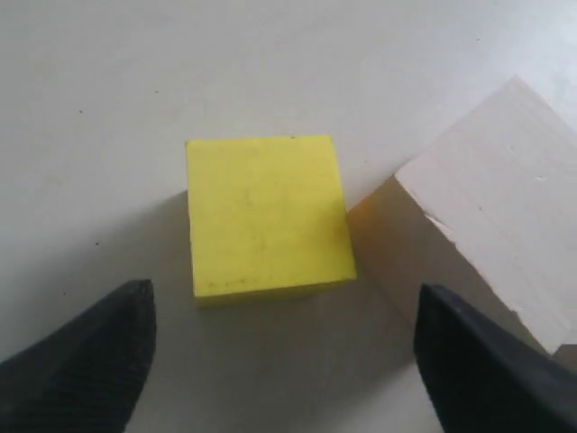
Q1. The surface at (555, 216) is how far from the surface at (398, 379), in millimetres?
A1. 106 millimetres.

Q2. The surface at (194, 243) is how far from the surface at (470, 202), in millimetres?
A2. 101 millimetres.

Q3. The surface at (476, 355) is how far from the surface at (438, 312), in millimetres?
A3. 17 millimetres.

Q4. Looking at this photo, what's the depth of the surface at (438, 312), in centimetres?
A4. 10.5 centimetres.

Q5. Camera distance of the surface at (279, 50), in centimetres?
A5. 26.4 centimetres.

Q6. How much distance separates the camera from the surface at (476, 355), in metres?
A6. 0.088 metres.

